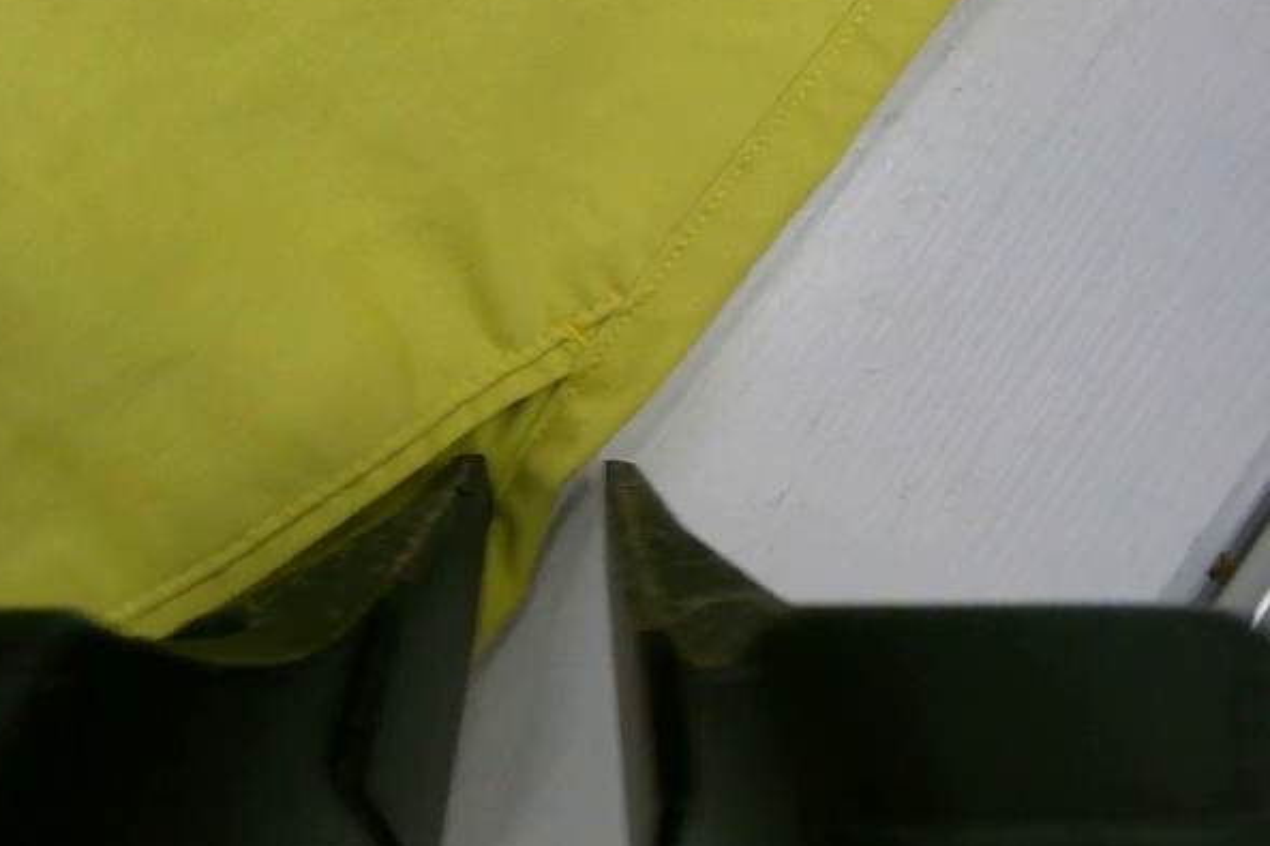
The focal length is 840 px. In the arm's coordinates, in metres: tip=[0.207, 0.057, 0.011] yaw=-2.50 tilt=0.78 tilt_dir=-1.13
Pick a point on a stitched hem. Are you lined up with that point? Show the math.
Stitched hem: pixel (388, 442)
Where the gripper would land, going straight down: (535, 478)
Offset right in the picture: about -0.025 m
Offset up in the picture: about 0.008 m
Picture right, in the arm's axes = (cos(yaw), sin(yaw)) = (cos(-2.50), sin(-2.50)) = (-0.801, -0.598)
Picture up, in the arm's axes = (-sin(yaw), cos(yaw)) = (0.598, -0.801)
Move = offset right * picture right + offset up * picture up = -0.025 * (-0.801, -0.598) + 0.008 * (0.598, -0.801) = (0.025, 0.009) m
Goal = tip + move = (0.207, 0.057) + (0.025, 0.009) = (0.232, 0.066) m
Length of the move = sqrt(0.025^2 + 0.009^2) = 0.027 m
Lined up (within 0.02 m)? 0.027 >= 0.02, so no
